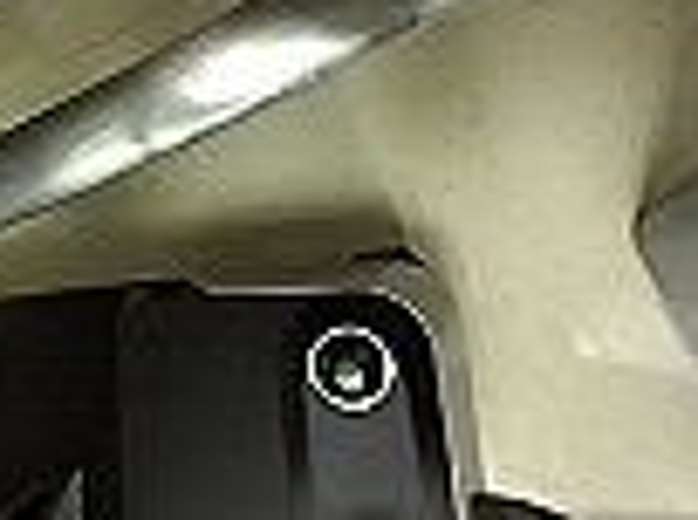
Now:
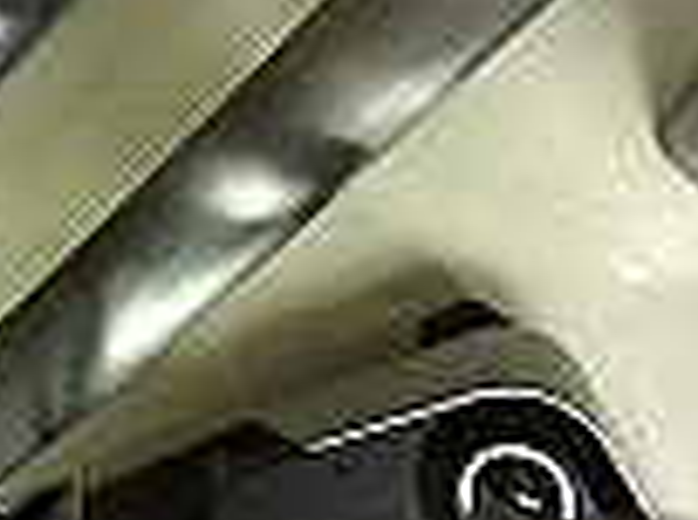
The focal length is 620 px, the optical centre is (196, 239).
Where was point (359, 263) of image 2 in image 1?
[330, 194]
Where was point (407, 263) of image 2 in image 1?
[371, 206]
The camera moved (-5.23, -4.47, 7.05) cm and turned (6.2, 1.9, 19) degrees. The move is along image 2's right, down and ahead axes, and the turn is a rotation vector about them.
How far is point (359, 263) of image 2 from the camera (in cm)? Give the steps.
Match in image 1: (330, 194)
Lens distortion: small
Without the rotation = (330, 194) rotated by (-6.2, -1.9, -19) degrees = (298, 223)
Disparity in x = 298 − 359 = -61 px
Pixels from centre = 298 − 196 = 102 px
Depth = (focal length × move right − pixels from centre × move ahead) ÷ disparity = (620 × (-5.23) − 102 × 7.05) ÷ (-61) = (-3242.6 − 719.1) ÷ (-61) = -3961.7 ÷ (-61) = 64.9 cm
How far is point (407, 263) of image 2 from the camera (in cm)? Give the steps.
Match in image 1: (371, 206)
Lens distortion: small
Without the rotation = (371, 206) rotated by (-6.2, -1.9, -19) degrees = (340, 221)
Disparity in x = 340 − 407 = -67 px
Pixels from centre = 340 − 196 = 144 px
Depth = (focal length × move right − pixels from centre × move ahead) ÷ disparity = (620 × (-5.23) − 144 × 7.05) ÷ (-67) = (-3242.6 − 1015.2) ÷ (-67) = -4257.8 ÷ (-67) = 63.5 cm
